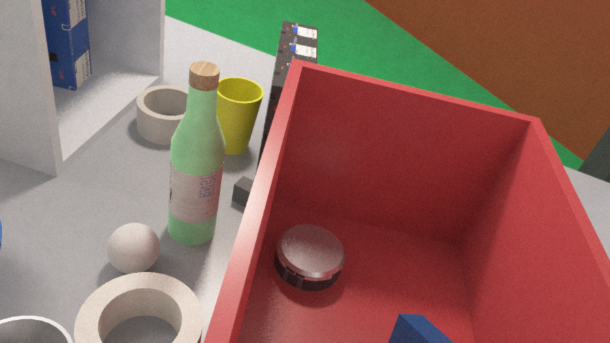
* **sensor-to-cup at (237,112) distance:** 70cm
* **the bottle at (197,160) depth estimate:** 52cm
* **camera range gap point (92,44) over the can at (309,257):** 28cm
